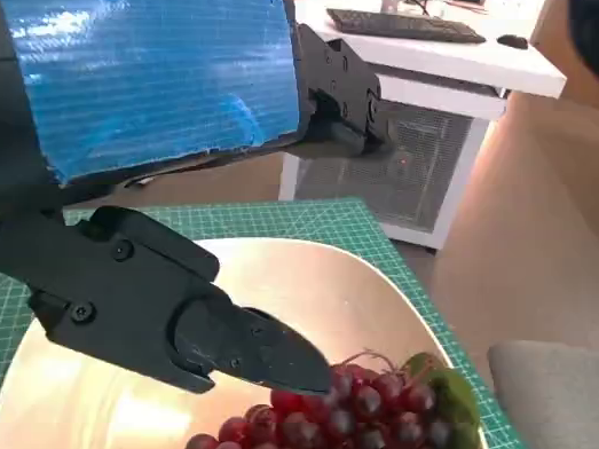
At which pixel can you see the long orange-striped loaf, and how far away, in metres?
There isn't a long orange-striped loaf in this view.

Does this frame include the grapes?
Yes

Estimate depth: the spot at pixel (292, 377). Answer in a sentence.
Its depth is about 0.133 meters.

